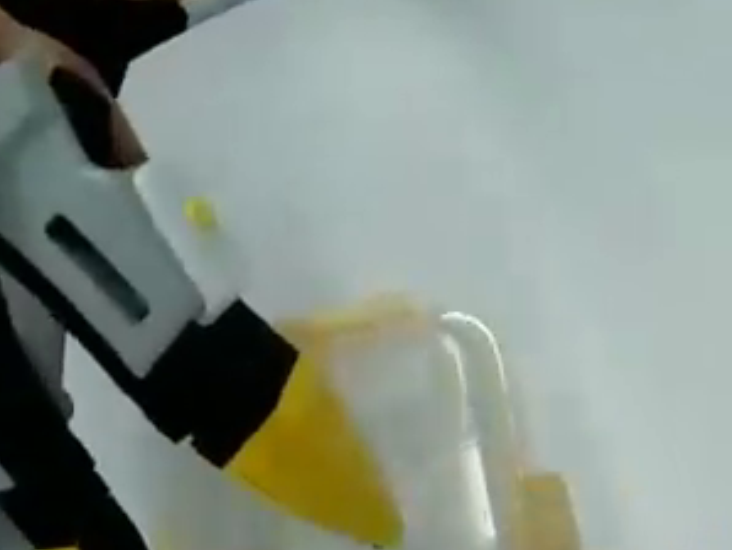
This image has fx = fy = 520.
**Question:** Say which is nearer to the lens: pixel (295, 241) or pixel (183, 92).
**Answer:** pixel (295, 241)

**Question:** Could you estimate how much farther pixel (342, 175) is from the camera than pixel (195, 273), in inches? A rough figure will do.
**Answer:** 8 inches

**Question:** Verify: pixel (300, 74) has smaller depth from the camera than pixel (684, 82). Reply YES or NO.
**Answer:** NO

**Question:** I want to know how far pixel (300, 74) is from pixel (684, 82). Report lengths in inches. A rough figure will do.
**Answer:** 11 inches

